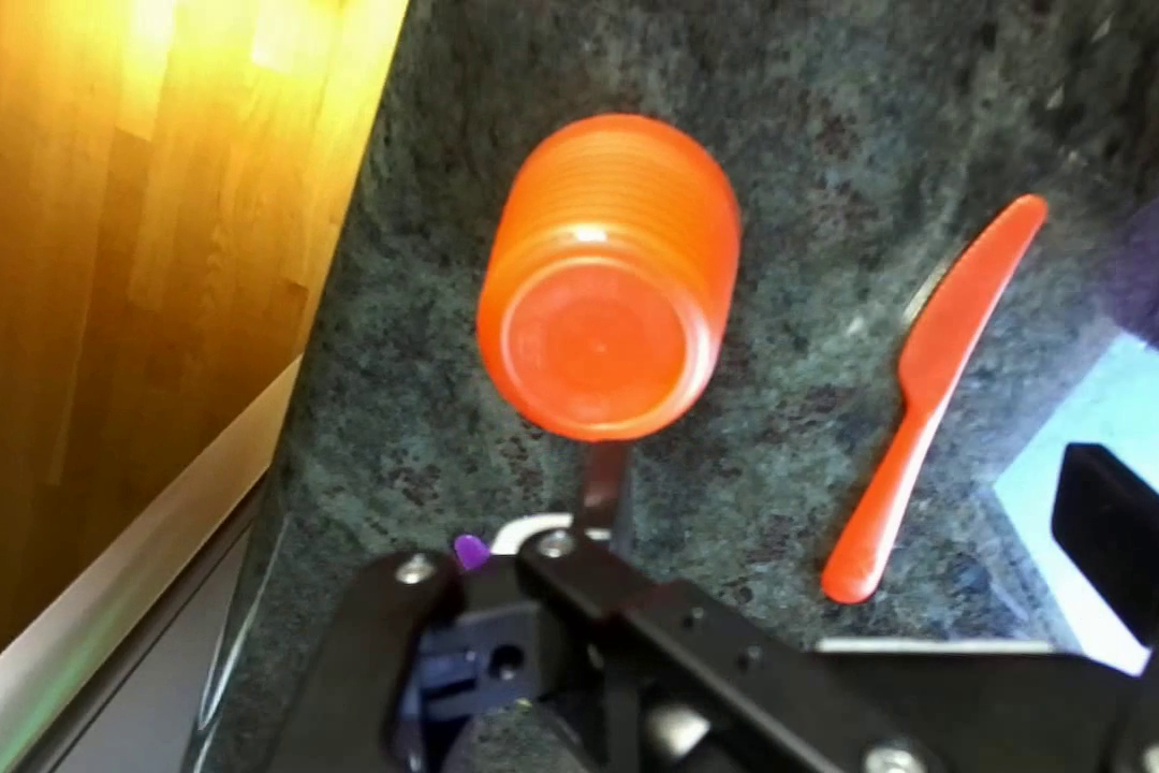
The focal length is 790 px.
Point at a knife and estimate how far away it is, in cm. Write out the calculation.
Location: (927, 376)
Opposite edges: (829, 598), (1010, 202)
Span in the image = sqrt((1010 - 829)^2 + (598 - 202)^2) = 435 px
True span: about 16.9 cm
Depth = focal length * true span / span in the image = 790 * 16.9 / 435 = 30.7 cm
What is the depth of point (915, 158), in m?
0.246
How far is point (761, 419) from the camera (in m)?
0.292
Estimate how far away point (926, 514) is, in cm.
31.3
